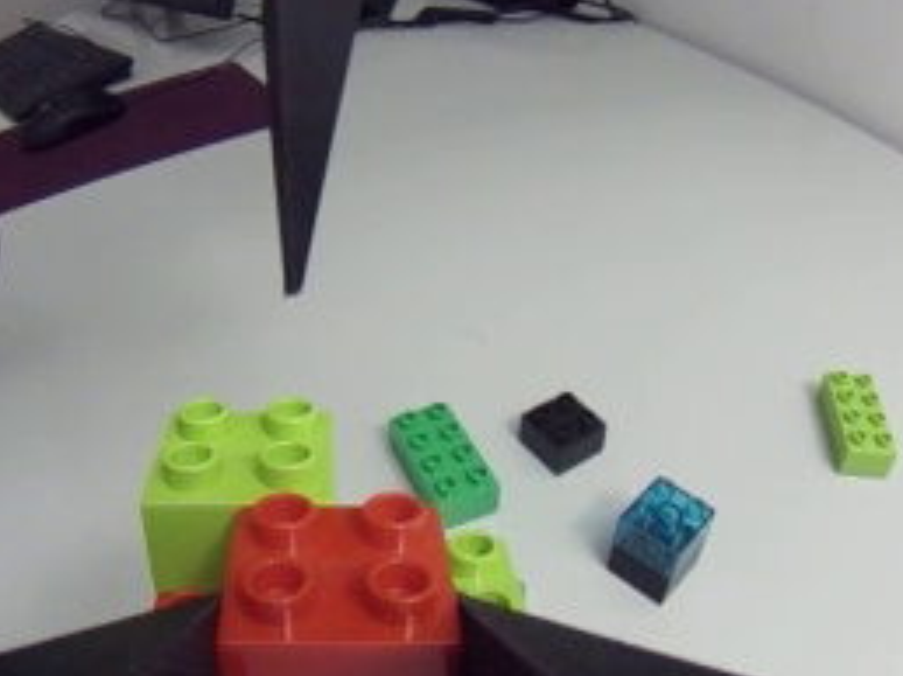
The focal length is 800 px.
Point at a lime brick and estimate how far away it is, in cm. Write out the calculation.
Location: (229, 457)
Edge pixels: (140, 497), (333, 490)
Apparent span = sqrt((333 - 140)**2 + (497 - 490)**2) = 193 px
Physical span ~ 3.2 cm
Depth = focal length * physical span / apparent span = 800 * 3.2 / 193 = 13.3 cm
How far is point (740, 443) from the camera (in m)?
0.39
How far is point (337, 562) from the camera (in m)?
0.11
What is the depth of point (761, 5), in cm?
75.8
